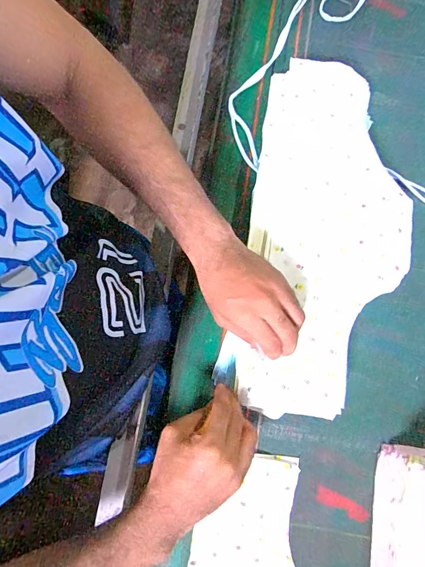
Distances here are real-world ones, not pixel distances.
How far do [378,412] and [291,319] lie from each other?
0.22 meters

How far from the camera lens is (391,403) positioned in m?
0.47

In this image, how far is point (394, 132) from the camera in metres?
0.56

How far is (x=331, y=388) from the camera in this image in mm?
405

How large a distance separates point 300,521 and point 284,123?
1.736 ft

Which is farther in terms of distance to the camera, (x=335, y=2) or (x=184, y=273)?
(x=335, y=2)

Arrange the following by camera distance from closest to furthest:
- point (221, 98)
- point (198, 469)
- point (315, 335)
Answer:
1. point (198, 469)
2. point (315, 335)
3. point (221, 98)

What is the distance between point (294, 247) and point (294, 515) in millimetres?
343

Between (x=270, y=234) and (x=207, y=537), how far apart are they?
1.274 feet

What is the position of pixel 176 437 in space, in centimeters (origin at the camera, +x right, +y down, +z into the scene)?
(-3.8, 16.4, 36.1)

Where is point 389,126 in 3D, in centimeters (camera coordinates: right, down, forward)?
(29.3, -25.9, 56.2)

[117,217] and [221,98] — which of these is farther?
[221,98]

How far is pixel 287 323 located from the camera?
36.1cm

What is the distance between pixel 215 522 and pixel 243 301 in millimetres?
288

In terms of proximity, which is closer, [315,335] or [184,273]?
[315,335]

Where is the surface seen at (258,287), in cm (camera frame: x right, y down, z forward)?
(4.9, 0.4, 35.7)

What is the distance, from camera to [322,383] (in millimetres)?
405

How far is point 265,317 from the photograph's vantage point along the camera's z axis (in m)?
0.35

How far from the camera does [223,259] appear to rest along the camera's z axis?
1.226ft

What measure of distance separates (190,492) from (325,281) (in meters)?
0.28

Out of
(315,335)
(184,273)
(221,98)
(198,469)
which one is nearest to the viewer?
(198,469)

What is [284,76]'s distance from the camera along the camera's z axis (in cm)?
49.4

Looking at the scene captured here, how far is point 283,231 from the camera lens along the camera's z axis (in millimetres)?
445
